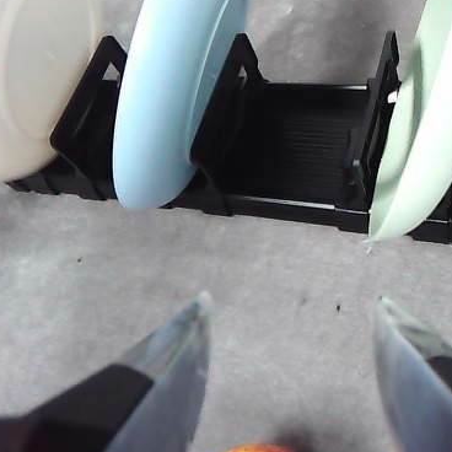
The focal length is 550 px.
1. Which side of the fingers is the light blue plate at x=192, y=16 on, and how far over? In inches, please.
2.0 inches left
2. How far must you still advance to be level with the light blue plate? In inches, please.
7.1 inches
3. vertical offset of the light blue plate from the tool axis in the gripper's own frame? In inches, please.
2.4 inches up
